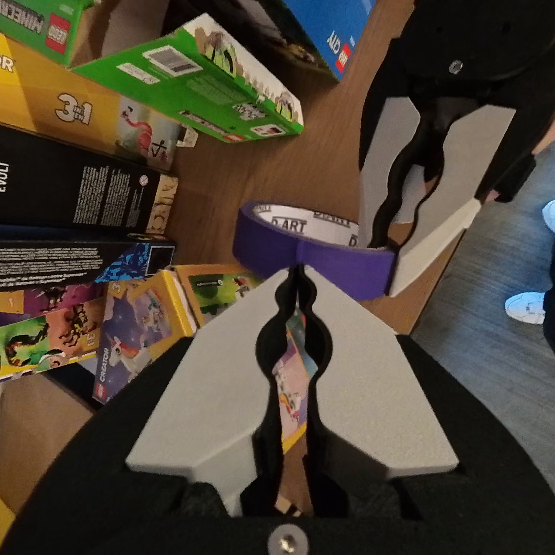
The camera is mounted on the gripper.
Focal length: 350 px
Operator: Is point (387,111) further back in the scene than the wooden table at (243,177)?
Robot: no
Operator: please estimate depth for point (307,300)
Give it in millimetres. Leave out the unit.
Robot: 121
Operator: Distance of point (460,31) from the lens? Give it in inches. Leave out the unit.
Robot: 6.7
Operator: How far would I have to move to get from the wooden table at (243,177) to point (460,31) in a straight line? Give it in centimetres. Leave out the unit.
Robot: 27.6
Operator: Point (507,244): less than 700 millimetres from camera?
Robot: no
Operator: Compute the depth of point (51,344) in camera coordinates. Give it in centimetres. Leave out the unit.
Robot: 47.9
